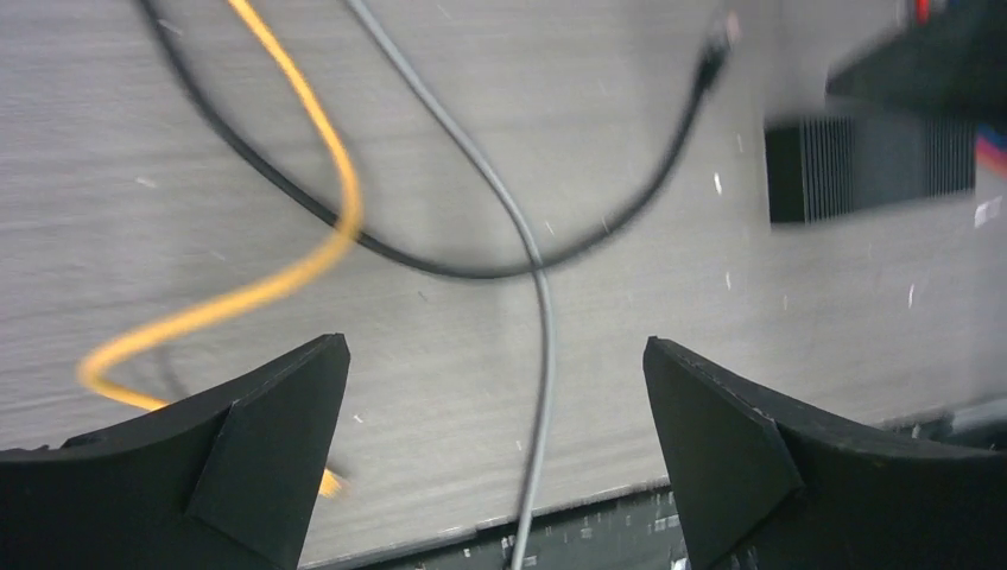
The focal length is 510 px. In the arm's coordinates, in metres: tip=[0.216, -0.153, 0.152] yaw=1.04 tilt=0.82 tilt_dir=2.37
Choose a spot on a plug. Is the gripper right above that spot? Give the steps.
Plug: at (713, 54)
Spot straight below the gripper: (432, 297)
Error right in the image ≈ 0.172 m
Error up in the image ≈ 0.146 m
Image right, in the arm's axes = (cos(yaw), sin(yaw)) = (cos(1.04), sin(1.04)) = (0.506, 0.862)
Image up, in the arm's axes = (-sin(yaw), cos(yaw)) = (-0.862, 0.506)
Move = error right × image right + error up × image up = 0.172 × (0.506, 0.862) + 0.146 × (-0.862, 0.506) = (-0.039, 0.222) m
New position = tip + move = (0.216, -0.153) + (-0.039, 0.222) = (0.177, 0.069) m
Distance to move = √((-0.039)² + 0.222²) = 0.225 m
Lined up (within 0.02 m)? 0.225 ≥ 0.02, so no
